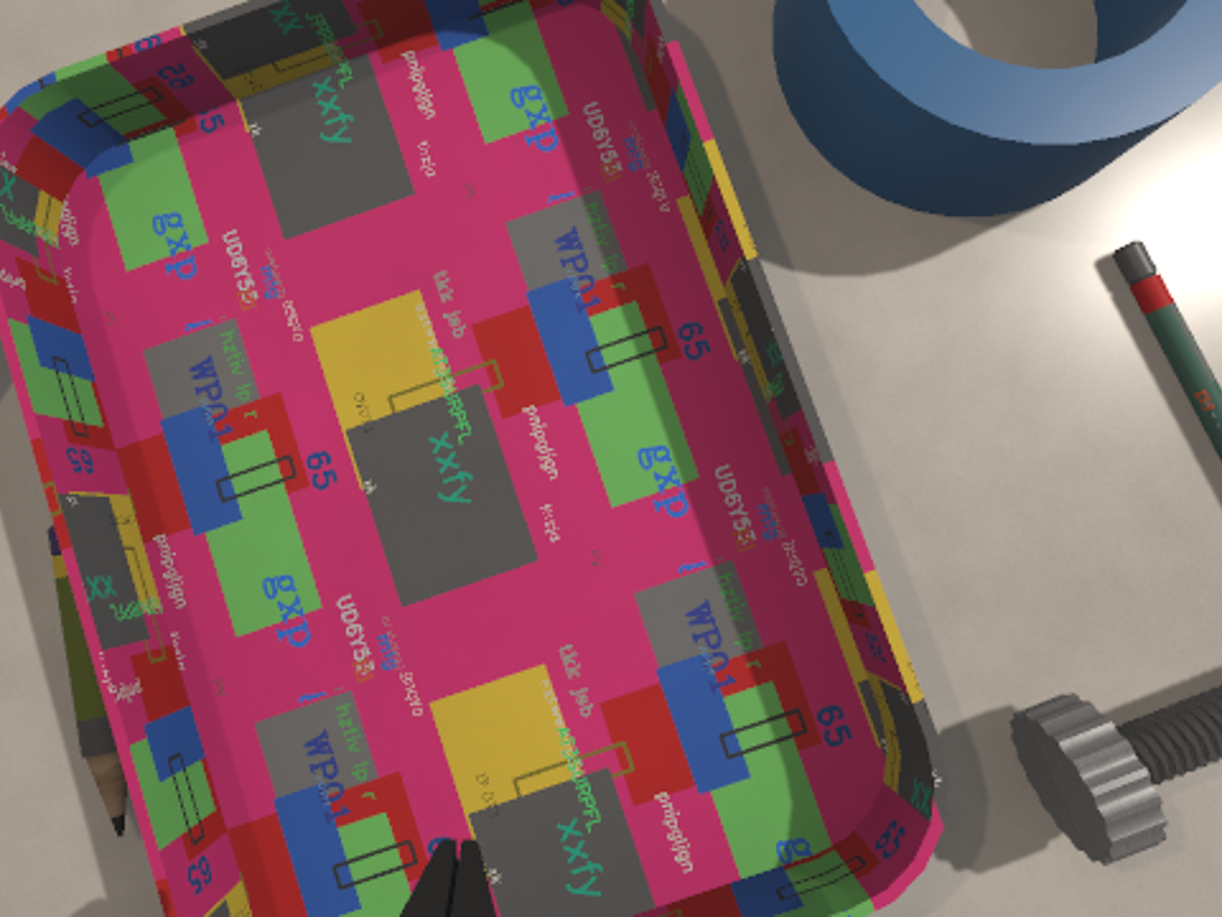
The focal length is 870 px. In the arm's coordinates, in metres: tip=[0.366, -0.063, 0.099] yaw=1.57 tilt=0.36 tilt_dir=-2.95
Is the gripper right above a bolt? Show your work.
Bolt: at (1172, 742)
Where the gripper would land: (537, 678)
Error right in the picture ≈ 0.158 m
Error up in the picture ≈ -0.009 m
Picture right, in the arm's axes = (cos(yaw), sin(yaw)) = (cos(1.57), sin(1.57)) = (0.001, 1.000)
Picture up, in the arm's axes = (-sin(yaw), cos(yaw)) = (-1.000, 0.001)
Move = error right × picture right + error up × picture up = 0.158 × (0.001, 1.000) + (-0.009) × (-1.000, 0.001) = (0.009, 0.158) m
Goal = tip + move = (0.366, -0.063) + (0.009, 0.158) = (0.375, 0.095) m
Distance to move = √(0.009² + 0.158²) = 0.158 m
Lined up (within 0.02 m)? 0.158 ≥ 0.02, so no
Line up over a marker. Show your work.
Marker: at (87, 699)
Where the gripper would land: (537, 678)
Error right in the picture ≈ -0.123 m
Error up in the picture ≈ -0.005 m
Picture right, in the arm's axes = (cos(yaw), sin(yaw)) = (cos(1.57), sin(1.57)) = (0.001, 1.000)
Picture up, in the arm's axes = (-sin(yaw), cos(yaw)) = (-1.000, 0.001)
Move = error right × picture right + error up × picture up = -0.123 × (0.001, 1.000) + (-0.005) × (-1.000, 0.001) = (0.005, -0.123) m
Goal = tip + move = (0.366, -0.063) + (0.005, -0.123) = (0.371, -0.186) m
Distance to move = √(0.005² + (-0.123)²) = 0.123 m
Lined up before the move (within 0.02 m)? 0.123 ≥ 0.02, so no
